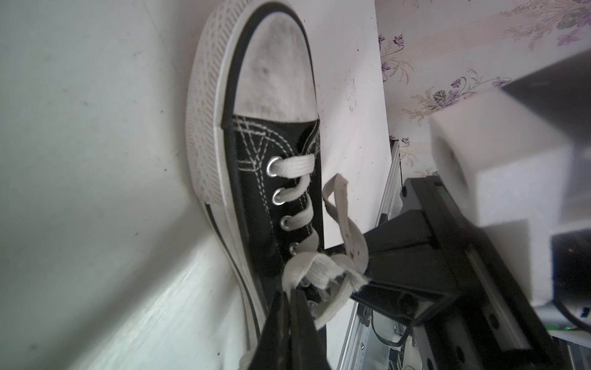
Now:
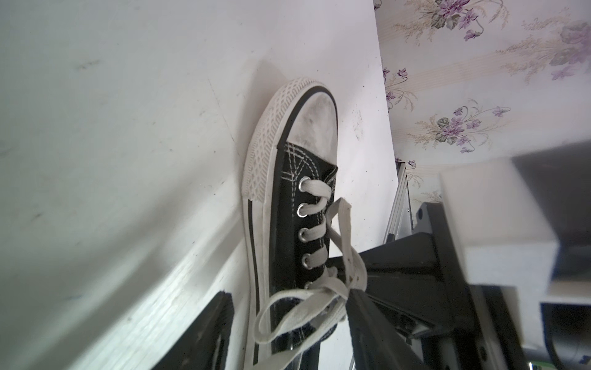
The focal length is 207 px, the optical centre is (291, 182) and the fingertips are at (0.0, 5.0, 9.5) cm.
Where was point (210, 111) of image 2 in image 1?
[150, 53]
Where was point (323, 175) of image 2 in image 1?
[299, 143]
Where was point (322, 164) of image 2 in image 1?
[295, 130]
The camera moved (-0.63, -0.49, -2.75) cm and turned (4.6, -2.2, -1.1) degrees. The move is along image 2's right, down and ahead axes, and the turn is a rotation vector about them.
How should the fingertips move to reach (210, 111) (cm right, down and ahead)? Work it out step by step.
Same point in image 1: (150, 53)
Lens distortion: small
With the camera's turn undone = (150, 53) rotated by (-4.6, 2.2, 1.1) degrees = (169, 75)
Parallax in x = 169 − 210 = -41 px
Pixels from centre = 169 − 291 = -122 px
Depth = (focal length × move right − pixels from centre × move ahead) / parallax = (207 × (-0.63) − (-122) × (-2.75)) / (-41) = (-130.41 − 335.5) / (-41) = -465.91 / (-41) = 11.4 cm
Right of the camera ≈ -4.5 cm
Down from the camera ≈ -3.6 cm
From the fingertips = (right, down, depth) − fingertips = (-4.5, -3.6, 11.4) − (0.0, 5.0, 9.5) = (-4.5, -8.6, 1.9) cm
Between the fingers? no
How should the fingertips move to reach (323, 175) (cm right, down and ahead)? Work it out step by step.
Same point in image 1: (299, 143)
Lens distortion: small, but non-square pixels can throw off triangulation
Depth by eye ≈ 14.5 cm
Right of the camera = (x − centre x) × depth / focal length = (323 − 291) × 14.5 / 207 = 2.2 cm
Down from the camera = (y − centre y) × depth / focal length = (175 − 182) × 14.5 / 207 = -0.5 cm
From the fingertips = (right, down, depth) − fingertips = (2.2, -0.5, 14.5) − (0.0, 5.0, 9.5) = (2.2, -5.5, 5.0) cm
Between the fingers? no
